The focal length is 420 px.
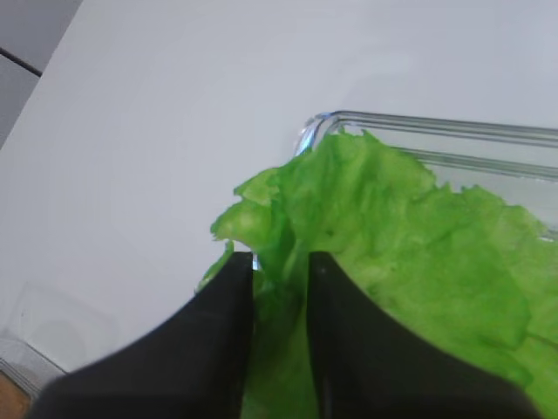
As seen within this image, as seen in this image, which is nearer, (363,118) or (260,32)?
(363,118)

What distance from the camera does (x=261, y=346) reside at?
0.12m

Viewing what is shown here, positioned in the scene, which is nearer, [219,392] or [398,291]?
[219,392]

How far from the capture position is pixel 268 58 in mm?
305

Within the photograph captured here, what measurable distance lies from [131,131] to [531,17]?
0.30 metres

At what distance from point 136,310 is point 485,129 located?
0.24m

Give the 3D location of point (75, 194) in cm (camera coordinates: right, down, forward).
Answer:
(-18.1, -0.2, 37.6)

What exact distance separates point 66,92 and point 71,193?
0.14m

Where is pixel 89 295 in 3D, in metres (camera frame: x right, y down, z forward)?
(-0.141, 0.073, 0.314)

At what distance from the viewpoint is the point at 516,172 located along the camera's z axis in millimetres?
142

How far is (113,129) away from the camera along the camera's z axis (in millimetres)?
382

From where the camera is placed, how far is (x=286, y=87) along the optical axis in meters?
0.28

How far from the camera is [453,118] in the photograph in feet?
0.69

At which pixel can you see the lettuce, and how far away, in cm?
[384, 236], 15.3 cm

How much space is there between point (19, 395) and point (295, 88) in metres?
0.25

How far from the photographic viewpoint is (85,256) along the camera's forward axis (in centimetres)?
33.5

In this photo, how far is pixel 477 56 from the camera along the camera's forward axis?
0.712 feet

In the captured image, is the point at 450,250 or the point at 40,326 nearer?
the point at 450,250
